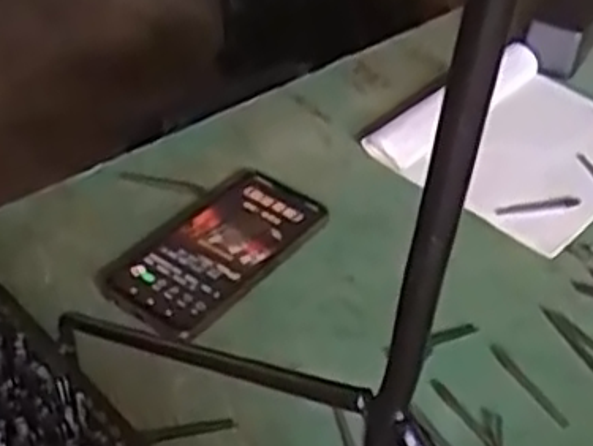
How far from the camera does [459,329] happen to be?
1.996 ft

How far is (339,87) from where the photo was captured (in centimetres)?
80.7

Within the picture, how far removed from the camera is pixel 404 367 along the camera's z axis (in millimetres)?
261

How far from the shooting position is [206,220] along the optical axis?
661mm

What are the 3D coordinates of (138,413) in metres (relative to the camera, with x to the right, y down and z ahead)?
(-0.092, 0.111, 0.538)

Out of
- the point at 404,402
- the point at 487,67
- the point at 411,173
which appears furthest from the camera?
the point at 411,173

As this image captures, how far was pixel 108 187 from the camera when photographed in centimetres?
68.1

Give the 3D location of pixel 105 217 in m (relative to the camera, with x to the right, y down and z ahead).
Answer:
(-0.134, -0.004, 0.656)

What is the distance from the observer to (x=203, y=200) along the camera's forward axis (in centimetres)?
68.2

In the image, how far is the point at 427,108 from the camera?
761mm

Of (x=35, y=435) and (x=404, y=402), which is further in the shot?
(x=35, y=435)

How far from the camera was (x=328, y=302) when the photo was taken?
0.593m

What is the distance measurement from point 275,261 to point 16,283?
0.572 feet

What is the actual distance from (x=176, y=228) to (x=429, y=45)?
0.321m

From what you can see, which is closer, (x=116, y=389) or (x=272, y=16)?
(x=116, y=389)

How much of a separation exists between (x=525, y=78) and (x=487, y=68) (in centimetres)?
65.7

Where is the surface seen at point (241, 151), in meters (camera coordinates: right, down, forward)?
(-0.043, -0.056, 0.725)

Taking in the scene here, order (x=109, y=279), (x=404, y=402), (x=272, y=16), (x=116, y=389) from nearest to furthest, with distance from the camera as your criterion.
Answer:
1. (x=404, y=402)
2. (x=116, y=389)
3. (x=109, y=279)
4. (x=272, y=16)

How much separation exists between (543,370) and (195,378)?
221mm

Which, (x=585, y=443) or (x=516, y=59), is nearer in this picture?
(x=585, y=443)

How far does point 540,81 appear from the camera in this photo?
832mm

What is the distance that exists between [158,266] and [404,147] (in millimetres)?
222

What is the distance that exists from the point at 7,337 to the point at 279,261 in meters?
0.216
